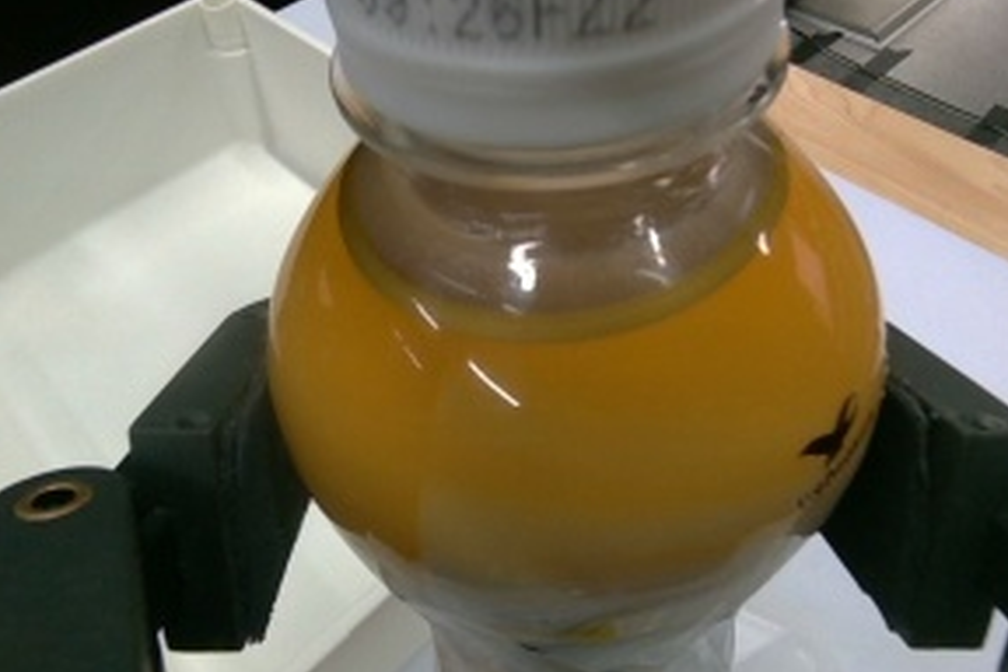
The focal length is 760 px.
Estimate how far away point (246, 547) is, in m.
0.075
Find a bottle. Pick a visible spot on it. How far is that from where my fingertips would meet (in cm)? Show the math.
Where the fingertips would meet: pixel (566, 365), depth ~ 11.2 cm
Bottle: pixel (575, 355), depth ~ 6.2 cm
Forward = object depth - fingertip depth = 6.2 - 11.2 = -5.0 cm
Right of the fingertips ~ -0.3 cm
Down from the fingertips ~ -0.4 cm
Distance = sqrt(forward**2 + right**2 + down**2) = sqrt((-5.0)**2 + (-0.3)**2 + (-0.4)**2) = 5.0 cm
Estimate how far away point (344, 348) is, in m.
0.069
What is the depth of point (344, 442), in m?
0.070
